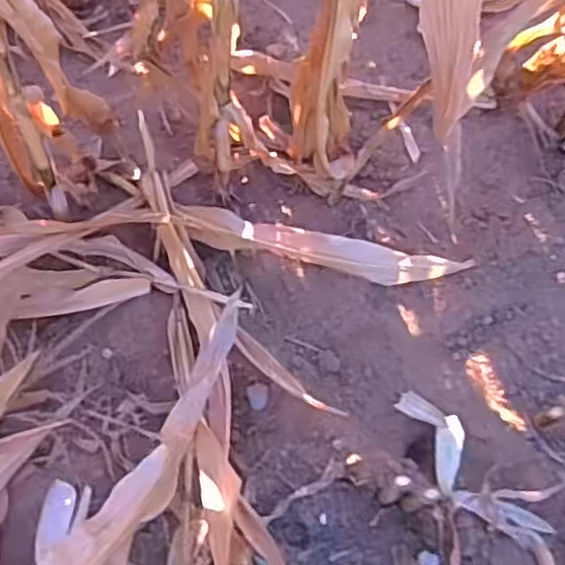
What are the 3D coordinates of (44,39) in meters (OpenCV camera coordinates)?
(-0.344, -0.351, 0.925)

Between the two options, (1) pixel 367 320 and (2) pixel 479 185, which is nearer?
(1) pixel 367 320

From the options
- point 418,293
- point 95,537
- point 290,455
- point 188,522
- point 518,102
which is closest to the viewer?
point 95,537

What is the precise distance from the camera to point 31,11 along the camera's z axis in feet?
2.903

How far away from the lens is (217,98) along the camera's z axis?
3.606ft

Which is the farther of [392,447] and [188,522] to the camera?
[392,447]

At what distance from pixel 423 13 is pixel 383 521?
2.623 ft

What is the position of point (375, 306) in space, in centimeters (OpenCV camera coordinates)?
(17.3, 4.2, 132.3)

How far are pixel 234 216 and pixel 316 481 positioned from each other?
20.07 inches

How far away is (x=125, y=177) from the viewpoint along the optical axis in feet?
4.795

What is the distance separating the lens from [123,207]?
54.85 inches

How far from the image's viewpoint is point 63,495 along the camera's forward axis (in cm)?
117.5

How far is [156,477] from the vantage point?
0.841m

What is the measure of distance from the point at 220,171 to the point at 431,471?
0.643 meters

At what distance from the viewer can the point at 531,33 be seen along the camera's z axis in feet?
4.708

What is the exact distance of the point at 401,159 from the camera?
148.2 cm

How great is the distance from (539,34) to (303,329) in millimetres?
782

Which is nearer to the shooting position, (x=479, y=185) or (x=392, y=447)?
(x=392, y=447)

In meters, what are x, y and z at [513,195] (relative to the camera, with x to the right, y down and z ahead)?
(0.482, -0.188, 1.475)

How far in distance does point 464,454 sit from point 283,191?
59.1 centimetres

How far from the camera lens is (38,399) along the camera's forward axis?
4.000ft

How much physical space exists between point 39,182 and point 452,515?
924 mm

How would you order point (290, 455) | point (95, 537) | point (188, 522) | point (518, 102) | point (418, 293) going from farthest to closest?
1. point (518, 102)
2. point (418, 293)
3. point (290, 455)
4. point (188, 522)
5. point (95, 537)
